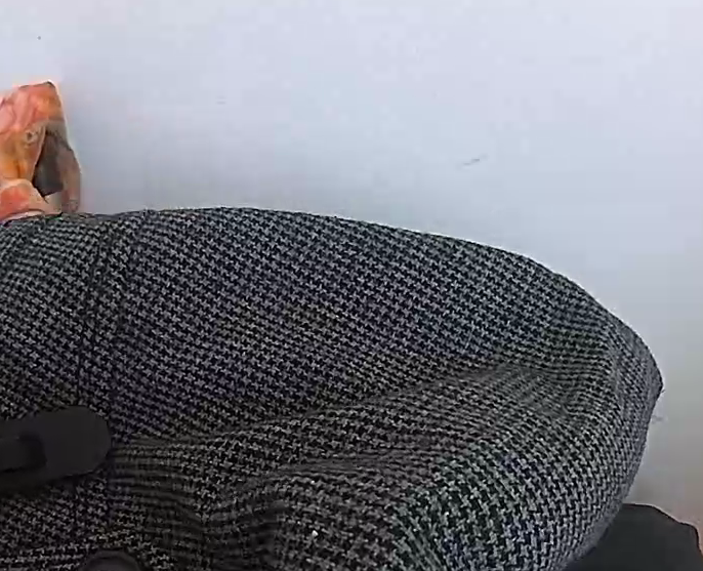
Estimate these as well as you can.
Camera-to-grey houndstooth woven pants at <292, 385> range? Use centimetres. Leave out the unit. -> 15
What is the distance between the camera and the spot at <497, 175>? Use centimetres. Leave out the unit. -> 33
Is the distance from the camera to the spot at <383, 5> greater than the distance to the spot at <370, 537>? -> yes
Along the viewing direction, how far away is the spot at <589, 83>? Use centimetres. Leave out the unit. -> 29
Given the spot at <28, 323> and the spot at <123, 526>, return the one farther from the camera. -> spot at <28, 323>
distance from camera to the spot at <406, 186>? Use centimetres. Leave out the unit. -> 34
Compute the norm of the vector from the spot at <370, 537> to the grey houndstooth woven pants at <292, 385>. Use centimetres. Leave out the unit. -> 6
